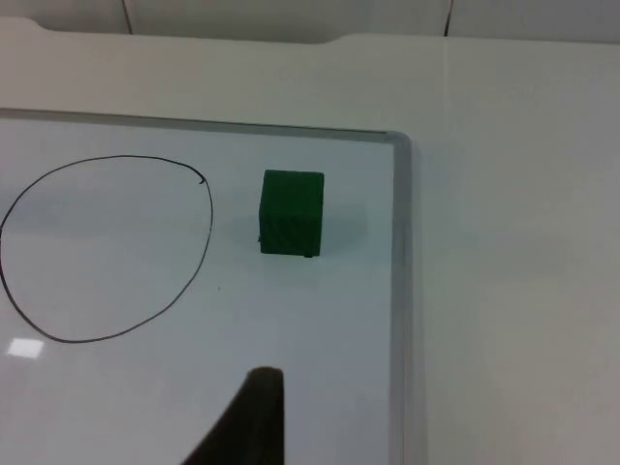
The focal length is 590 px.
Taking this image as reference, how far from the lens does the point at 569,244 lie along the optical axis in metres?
0.50

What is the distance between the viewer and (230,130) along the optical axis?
1.963 feet

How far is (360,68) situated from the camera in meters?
0.68

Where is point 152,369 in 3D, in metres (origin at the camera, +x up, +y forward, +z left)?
(-0.085, 0.417, 0.110)

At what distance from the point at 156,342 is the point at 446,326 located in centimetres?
21.4

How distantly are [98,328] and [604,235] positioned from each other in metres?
0.42

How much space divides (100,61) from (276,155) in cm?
27.0

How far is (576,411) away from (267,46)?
52.3 cm

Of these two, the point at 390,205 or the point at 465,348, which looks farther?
the point at 390,205

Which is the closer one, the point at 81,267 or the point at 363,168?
the point at 81,267

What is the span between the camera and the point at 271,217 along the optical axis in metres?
0.45

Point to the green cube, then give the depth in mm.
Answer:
(292,214), 447 mm

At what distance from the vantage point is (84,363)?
1.379ft

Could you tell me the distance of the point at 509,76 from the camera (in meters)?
0.67

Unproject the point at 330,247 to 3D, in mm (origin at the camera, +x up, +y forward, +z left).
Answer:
(1, 492, -18)

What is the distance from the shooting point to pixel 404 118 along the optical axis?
61.4 cm

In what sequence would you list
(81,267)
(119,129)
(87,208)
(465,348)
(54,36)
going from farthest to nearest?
(54,36) → (119,129) → (87,208) → (81,267) → (465,348)

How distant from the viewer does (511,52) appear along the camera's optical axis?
27.51 inches
